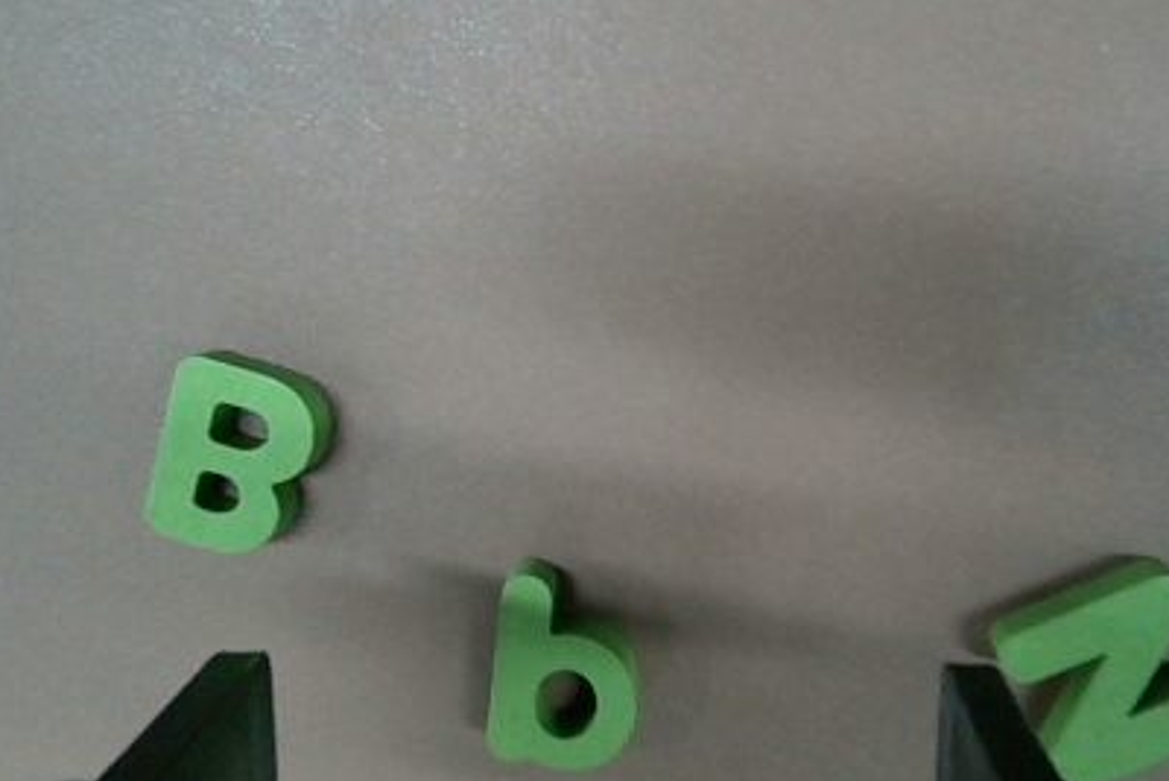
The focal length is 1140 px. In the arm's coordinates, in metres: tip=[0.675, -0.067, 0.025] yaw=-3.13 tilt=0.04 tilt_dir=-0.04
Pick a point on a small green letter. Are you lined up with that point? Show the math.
Small green letter: pixel (223, 481)
Spot straight below the gripper: (621, 654)
Gap right in the image ≈ -0.068 m
Gap up in the image ≈ 0.029 m
Image right, in the arm's axes = (cos(yaw), sin(yaw)) = (cos(-3.13), sin(-3.13)) = (-1.000, -0.012)
Image up, in the arm's axes = (-sin(yaw), cos(yaw)) = (0.012, -1.000)
Move = gap right × image right + gap up × image up = -0.068 × (-1.000, -0.012) + 0.029 × (0.012, -1.000) = (0.068, -0.028) m
Goal = tip + move = (0.675, -0.067) + (0.068, -0.028) = (0.743, -0.095) m
Distance to move = √(0.068² + (-0.028)²) = 0.074 m
Lined up (within 0.02 m)? 0.074 ≥ 0.02, so no
